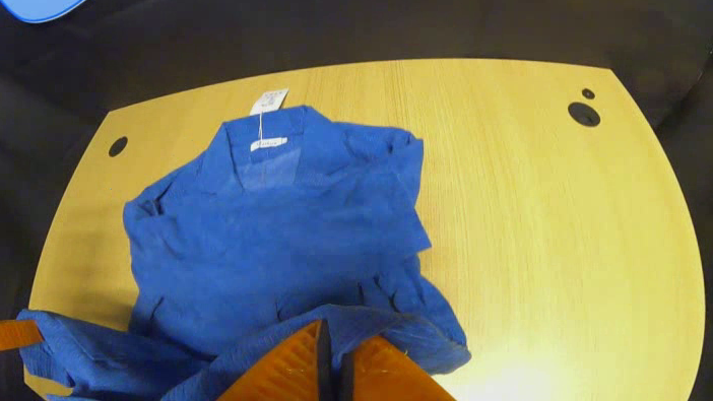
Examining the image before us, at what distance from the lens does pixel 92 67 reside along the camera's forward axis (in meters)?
0.430

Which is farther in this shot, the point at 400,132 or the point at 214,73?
the point at 214,73

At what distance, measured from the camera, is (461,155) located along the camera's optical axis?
40.8 cm

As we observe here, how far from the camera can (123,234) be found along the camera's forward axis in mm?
409

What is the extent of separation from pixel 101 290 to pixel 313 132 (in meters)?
0.424

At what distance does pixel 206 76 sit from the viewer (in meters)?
0.544

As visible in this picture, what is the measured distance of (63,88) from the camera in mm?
430

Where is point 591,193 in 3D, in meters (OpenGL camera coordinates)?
(0.316, 0.012, -0.352)

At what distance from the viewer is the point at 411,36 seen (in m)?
0.469

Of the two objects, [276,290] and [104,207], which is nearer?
[276,290]

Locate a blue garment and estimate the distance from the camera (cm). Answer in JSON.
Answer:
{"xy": [272, 228], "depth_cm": 33.6}

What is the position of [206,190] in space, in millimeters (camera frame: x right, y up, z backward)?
(-201, 16, -403)

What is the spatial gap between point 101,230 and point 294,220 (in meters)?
0.370

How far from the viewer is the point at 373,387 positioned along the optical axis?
0.091 metres

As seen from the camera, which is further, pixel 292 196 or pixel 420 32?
pixel 420 32

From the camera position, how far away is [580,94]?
446 mm

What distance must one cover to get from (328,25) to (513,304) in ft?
1.653

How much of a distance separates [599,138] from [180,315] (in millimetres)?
647

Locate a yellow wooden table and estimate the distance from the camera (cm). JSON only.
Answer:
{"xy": [567, 258], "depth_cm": 30.9}
